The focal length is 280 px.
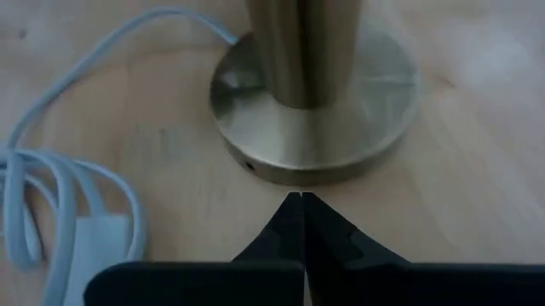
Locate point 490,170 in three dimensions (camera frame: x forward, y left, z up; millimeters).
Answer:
(113, -89, -7)

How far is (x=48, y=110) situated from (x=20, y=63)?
0.207 feet

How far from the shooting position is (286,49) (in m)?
0.10

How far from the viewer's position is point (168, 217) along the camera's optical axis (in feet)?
0.41

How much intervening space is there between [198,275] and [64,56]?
22.6cm

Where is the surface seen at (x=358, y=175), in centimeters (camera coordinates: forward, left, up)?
(11.9, -3.6, -0.9)

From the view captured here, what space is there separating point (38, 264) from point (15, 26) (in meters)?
0.21

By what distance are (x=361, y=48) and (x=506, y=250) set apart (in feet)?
0.34

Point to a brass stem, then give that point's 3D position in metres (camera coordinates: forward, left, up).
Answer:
[302,46], at (0.098, -0.010, 0.039)

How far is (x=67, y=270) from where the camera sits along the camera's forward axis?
0.11 m

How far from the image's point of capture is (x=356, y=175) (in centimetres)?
11.8

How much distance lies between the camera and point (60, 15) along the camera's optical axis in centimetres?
21.9

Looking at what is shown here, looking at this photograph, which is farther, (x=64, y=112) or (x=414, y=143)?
(x=64, y=112)

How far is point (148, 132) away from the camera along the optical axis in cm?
14.9

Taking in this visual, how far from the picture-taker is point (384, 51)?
0.14 metres

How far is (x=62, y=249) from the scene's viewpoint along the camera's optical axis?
108 millimetres

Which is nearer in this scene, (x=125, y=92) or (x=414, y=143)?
(x=414, y=143)

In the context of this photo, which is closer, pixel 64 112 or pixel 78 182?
pixel 78 182
